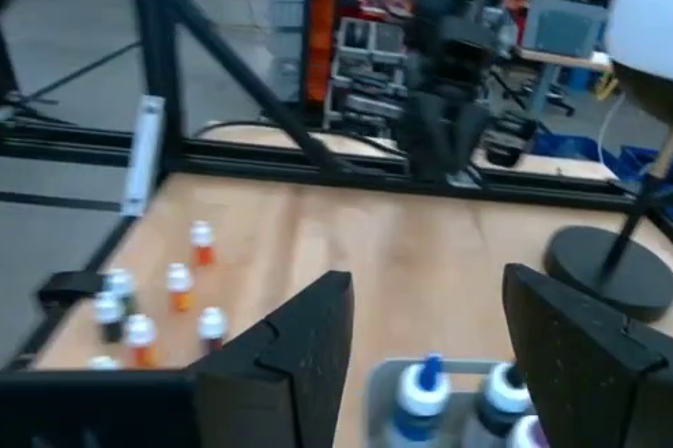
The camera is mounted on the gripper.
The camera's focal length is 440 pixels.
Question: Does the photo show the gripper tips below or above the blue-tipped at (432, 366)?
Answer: In the photo, the gripper tips are above the blue-tipped at (432, 366).

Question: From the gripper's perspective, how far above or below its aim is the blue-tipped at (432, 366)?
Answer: It's 12.0cm down.

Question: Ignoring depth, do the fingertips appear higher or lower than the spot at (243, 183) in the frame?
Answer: In the frame, the fingertips appear lower than the spot at (243, 183).

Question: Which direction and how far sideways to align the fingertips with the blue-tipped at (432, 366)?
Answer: That's 1.5cm to the right.

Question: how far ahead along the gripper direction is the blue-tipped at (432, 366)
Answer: 10.8cm along the approach axis.

